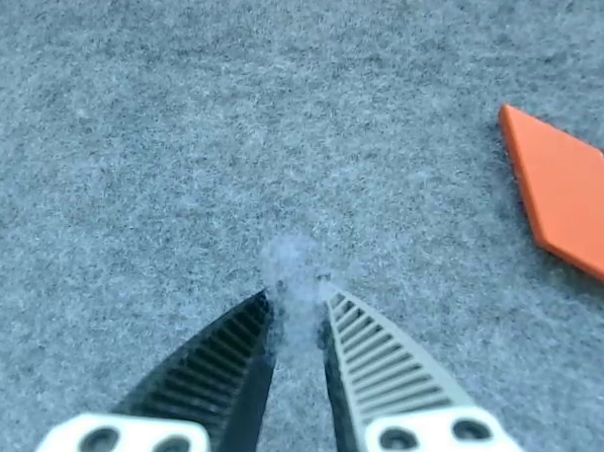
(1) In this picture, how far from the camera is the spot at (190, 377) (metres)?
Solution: I'd estimate 0.092 metres.
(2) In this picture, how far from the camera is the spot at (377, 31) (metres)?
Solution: I'd estimate 0.175 metres.
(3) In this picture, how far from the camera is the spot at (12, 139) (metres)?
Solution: I'd estimate 0.200 metres.
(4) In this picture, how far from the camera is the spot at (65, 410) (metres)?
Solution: I'd estimate 0.172 metres.
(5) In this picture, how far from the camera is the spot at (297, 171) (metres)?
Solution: I'd estimate 0.171 metres.
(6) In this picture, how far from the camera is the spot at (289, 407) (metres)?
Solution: I'd estimate 0.155 metres.
